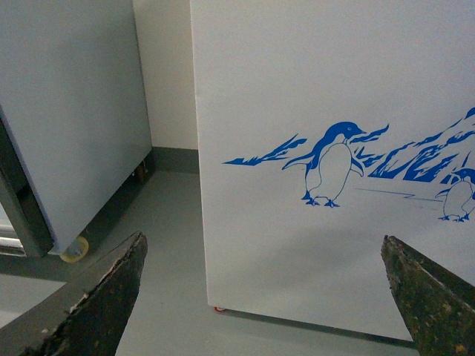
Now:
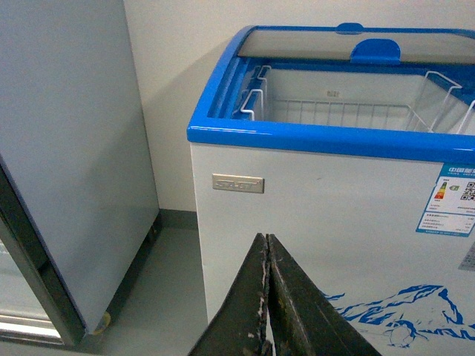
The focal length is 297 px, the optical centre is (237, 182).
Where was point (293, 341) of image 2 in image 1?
on the gripper
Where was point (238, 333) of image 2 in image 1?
on the gripper
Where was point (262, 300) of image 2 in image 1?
on the gripper
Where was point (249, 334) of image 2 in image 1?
on the gripper
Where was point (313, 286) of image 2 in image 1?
on the gripper
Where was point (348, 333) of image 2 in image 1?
on the gripper
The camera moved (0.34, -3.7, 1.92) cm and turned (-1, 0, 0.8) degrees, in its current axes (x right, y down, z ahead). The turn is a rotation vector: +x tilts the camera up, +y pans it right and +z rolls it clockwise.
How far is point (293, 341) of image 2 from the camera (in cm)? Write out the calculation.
In image 1: it moves with the camera, so can't triangulate
Estimated depth ≈ 6.7 cm
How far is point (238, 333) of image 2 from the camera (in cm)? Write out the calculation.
In image 1: it moves with the camera, so can't triangulate
Estimated depth ≈ 6.0 cm
